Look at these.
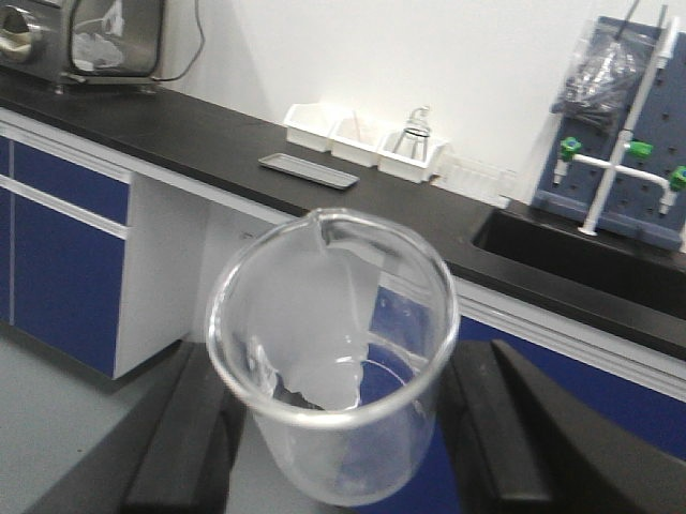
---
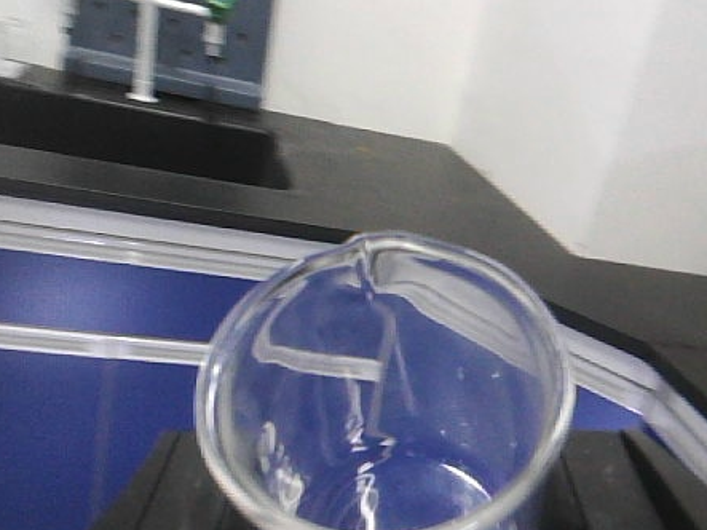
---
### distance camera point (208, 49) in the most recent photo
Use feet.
The camera is 5.4 feet from point (208, 49) in the most recent photo.

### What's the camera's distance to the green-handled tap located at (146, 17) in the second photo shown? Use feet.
The camera is 5.0 feet from the green-handled tap located at (146, 17) in the second photo shown.

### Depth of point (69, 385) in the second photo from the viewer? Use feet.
About 3.8 feet from the camera.

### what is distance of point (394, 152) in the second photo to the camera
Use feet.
Depth: 5.4 feet.

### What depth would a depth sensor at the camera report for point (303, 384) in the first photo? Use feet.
0.5 feet, roughly.

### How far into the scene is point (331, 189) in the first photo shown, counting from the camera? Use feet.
It's roughly 4.2 feet from the lens.

